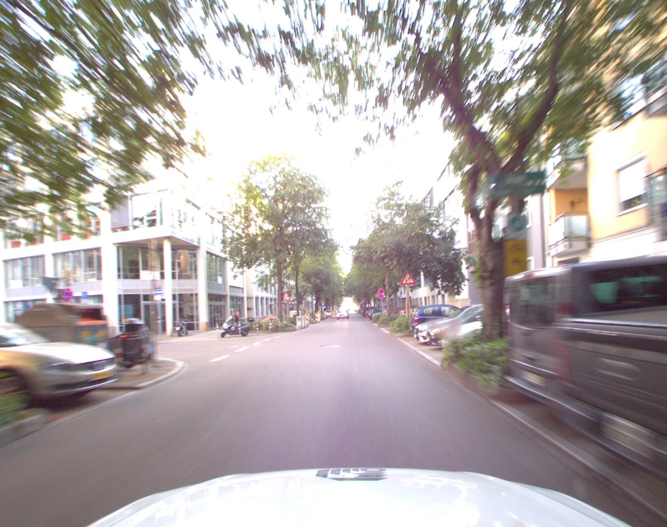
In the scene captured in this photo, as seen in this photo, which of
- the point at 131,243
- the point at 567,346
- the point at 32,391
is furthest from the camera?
the point at 131,243

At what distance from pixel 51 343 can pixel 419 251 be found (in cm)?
1672

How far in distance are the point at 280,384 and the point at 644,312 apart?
6.73 metres

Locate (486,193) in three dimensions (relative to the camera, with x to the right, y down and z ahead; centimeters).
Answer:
(263, -117, 739)

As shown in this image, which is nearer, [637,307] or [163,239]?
[637,307]

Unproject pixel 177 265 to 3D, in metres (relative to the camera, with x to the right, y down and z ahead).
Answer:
(-11.80, 0.26, 32.70)

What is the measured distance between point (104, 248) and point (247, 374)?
25146 mm

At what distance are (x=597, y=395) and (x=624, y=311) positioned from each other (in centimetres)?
97

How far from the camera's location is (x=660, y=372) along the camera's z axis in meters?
2.39

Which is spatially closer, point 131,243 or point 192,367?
point 192,367

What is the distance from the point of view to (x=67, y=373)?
22.9 feet

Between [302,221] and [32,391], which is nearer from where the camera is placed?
[32,391]

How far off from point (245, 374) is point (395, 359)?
4.61 metres

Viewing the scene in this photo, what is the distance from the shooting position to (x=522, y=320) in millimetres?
5538

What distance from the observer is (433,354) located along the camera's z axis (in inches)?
512

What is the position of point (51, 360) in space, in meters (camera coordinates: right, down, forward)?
(-4.63, 1.58, 7.01)

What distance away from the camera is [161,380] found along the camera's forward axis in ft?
31.9

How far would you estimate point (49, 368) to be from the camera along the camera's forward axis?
6868 millimetres

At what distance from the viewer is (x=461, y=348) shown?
9.43 meters

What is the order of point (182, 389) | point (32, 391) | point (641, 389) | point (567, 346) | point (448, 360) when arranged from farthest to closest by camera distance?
1. point (448, 360)
2. point (182, 389)
3. point (32, 391)
4. point (567, 346)
5. point (641, 389)

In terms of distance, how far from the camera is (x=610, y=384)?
114 inches

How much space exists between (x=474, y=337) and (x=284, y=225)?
2187cm

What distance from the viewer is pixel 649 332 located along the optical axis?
95.9 inches
